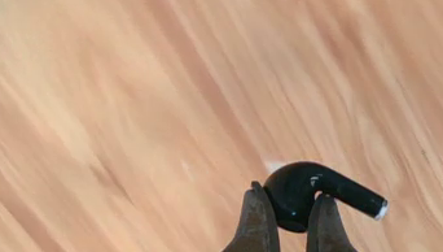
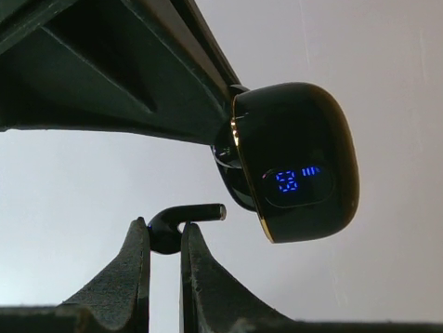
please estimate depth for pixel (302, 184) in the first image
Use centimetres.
In camera coordinates, pixel (302, 184) in the first image has a depth of 14.0 cm.
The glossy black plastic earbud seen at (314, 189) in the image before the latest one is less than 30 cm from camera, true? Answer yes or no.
yes
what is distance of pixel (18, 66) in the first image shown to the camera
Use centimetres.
The depth of pixel (18, 66) in the first image shown is 28.0 cm.
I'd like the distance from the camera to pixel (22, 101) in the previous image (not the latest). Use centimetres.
From where the picture was taken, pixel (22, 101) in the previous image (not the latest) is about 28.8 cm away.
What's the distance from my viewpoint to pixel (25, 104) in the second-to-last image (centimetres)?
Pixel (25, 104) in the second-to-last image lies at roughly 28.8 cm from the camera.
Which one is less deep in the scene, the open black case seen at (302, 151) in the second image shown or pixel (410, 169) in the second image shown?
In the comparison between the open black case seen at (302, 151) in the second image shown and pixel (410, 169) in the second image shown, the closer to the camera is the open black case seen at (302, 151) in the second image shown.
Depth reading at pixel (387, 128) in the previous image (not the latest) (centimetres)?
The distance between the camera and pixel (387, 128) in the previous image (not the latest) comes out to 22.9 cm.
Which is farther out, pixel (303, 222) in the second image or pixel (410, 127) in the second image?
Of the pair pixel (303, 222) in the second image and pixel (410, 127) in the second image, the one farther out is pixel (410, 127) in the second image.
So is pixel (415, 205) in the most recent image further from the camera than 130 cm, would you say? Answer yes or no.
no
